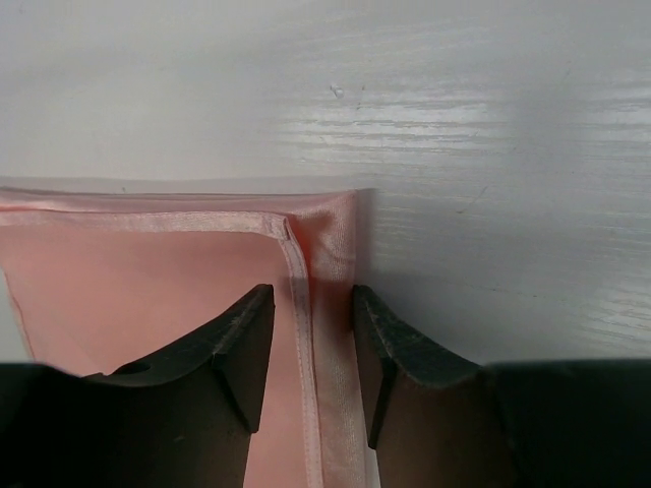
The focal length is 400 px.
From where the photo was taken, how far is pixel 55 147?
210 millimetres

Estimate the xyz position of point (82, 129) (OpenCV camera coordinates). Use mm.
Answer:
(-122, -60, 196)

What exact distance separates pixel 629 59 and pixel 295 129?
0.098m

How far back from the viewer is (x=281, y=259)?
154 mm

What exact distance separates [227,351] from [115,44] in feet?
0.516

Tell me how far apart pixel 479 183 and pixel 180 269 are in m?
0.132

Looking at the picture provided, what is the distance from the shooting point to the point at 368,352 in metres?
0.115

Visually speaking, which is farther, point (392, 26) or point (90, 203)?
point (90, 203)

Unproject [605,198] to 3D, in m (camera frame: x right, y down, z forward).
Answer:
(0.076, -0.014, 0.107)

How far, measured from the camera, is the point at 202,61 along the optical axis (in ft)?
0.506

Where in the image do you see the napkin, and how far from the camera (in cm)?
[153, 295], 19.4 cm

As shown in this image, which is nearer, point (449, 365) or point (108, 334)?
point (449, 365)

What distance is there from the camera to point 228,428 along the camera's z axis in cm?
9.2

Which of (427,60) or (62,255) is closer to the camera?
(427,60)

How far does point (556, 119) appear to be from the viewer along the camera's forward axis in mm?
108

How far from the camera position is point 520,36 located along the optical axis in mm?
107

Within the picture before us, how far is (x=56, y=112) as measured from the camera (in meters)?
0.202

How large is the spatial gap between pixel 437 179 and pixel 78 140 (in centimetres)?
18.0
